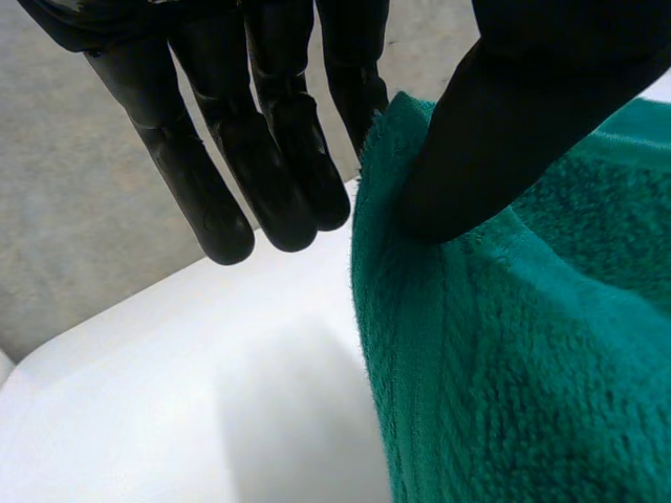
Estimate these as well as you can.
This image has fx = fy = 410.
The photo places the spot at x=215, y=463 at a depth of 25cm.
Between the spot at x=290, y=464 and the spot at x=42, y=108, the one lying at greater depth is the spot at x=42, y=108.
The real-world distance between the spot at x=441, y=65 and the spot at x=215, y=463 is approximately 68cm.
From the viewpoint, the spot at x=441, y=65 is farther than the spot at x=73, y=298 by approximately 12cm.
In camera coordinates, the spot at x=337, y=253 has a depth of 44cm.
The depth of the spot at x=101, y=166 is 55cm.
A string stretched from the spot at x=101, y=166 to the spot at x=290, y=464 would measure 49cm.
